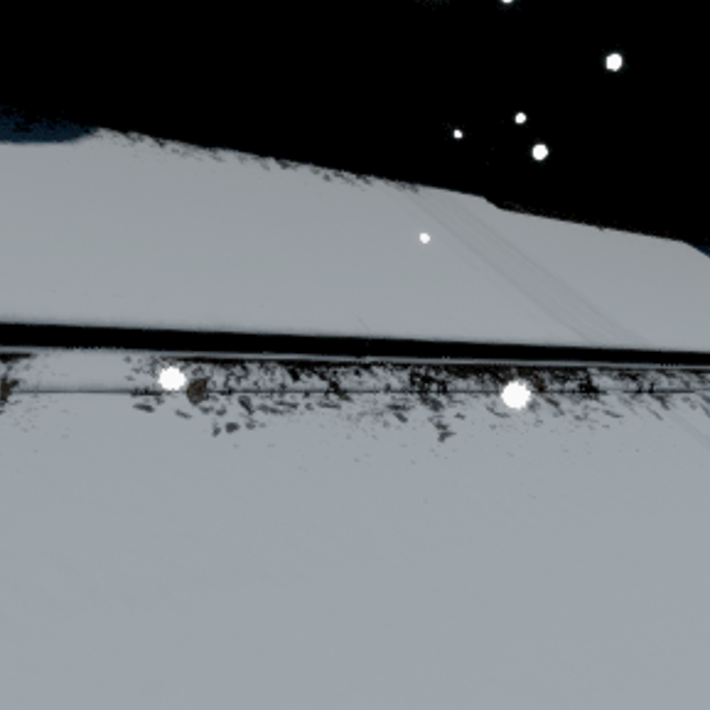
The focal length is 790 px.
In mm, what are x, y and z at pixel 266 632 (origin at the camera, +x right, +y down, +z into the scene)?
(-371, 1255, 3645)

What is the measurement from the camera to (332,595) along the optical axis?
3.96m

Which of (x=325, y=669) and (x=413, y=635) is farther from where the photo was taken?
(x=413, y=635)

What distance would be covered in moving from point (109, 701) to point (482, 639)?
1.73 metres

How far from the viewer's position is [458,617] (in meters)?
4.01

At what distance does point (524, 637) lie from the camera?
3.99 meters

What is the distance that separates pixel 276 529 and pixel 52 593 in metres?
1.11

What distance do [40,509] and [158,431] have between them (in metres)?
0.91

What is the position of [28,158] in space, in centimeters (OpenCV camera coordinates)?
(-279, -172, 744)

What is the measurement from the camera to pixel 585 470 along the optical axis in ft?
18.7

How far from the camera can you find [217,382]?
5.30 meters

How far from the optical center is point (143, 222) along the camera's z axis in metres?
6.85

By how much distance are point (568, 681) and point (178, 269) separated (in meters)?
4.10

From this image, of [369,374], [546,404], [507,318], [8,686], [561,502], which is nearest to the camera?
[8,686]

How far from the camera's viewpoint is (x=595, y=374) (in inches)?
281

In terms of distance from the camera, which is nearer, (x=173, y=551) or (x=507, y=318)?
(x=173, y=551)

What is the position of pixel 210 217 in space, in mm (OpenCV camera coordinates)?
(-1247, -1237, 7390)

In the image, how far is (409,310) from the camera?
22.1 ft

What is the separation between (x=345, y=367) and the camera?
19.6ft

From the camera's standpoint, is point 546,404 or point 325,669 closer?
point 325,669

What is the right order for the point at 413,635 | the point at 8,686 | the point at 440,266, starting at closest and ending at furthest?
the point at 8,686, the point at 413,635, the point at 440,266

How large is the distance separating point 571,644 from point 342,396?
7.89ft

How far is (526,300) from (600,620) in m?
4.15
